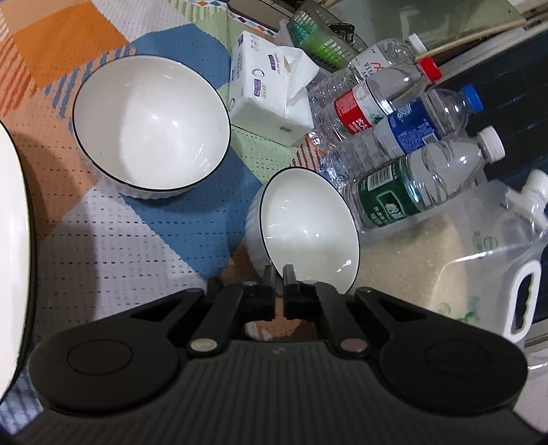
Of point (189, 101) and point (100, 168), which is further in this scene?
point (189, 101)

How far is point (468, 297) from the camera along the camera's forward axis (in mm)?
184

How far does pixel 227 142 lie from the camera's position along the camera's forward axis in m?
0.182

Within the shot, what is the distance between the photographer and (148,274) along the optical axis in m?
0.171

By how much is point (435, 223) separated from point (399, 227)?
4.8 cm

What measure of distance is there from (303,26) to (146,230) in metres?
0.356

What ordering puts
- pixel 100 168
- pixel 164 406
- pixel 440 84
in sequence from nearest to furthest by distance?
pixel 164 406 < pixel 100 168 < pixel 440 84

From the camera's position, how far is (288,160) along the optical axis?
1.032ft

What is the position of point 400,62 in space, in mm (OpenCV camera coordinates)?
(160, -194, 263)

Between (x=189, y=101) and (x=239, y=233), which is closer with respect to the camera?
(x=189, y=101)

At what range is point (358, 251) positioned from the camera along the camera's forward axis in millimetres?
239

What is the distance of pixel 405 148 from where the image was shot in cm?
25.3

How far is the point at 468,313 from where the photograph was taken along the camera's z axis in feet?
0.603

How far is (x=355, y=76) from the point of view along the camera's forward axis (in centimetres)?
31.5

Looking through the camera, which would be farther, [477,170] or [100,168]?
[477,170]

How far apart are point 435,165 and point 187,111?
0.748 ft

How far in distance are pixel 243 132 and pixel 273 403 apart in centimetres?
27.4

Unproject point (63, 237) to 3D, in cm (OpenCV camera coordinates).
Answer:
(-15.2, 1.8, 13.4)

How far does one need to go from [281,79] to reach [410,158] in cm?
16.3

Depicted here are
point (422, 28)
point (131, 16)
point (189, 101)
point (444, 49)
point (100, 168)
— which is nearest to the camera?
point (100, 168)

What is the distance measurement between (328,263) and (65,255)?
22.9cm

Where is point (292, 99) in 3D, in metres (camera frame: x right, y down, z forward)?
(0.017, -0.123, 0.263)

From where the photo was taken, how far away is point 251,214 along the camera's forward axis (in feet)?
0.632
